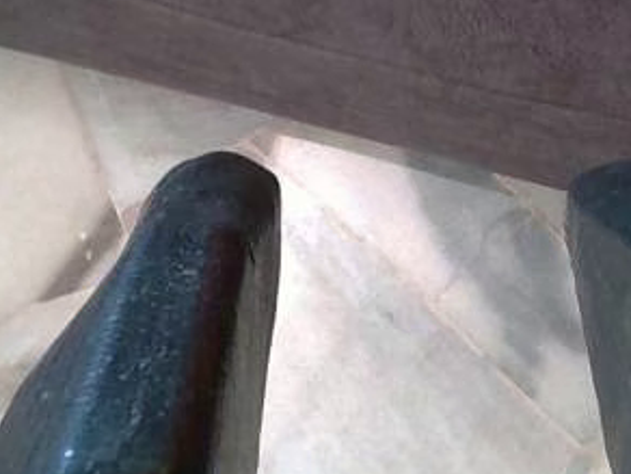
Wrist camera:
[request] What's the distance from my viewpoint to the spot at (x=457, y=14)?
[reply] ~24.8 cm
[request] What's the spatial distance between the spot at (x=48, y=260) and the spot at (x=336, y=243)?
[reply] ~25.0 cm
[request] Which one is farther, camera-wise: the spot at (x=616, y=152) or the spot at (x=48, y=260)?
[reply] the spot at (x=48, y=260)
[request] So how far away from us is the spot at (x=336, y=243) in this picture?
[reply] ~68.7 cm
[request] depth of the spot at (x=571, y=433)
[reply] ~64.6 cm
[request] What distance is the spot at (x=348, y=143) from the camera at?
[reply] ~68.2 cm
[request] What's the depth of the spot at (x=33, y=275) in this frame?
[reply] ~75.7 cm
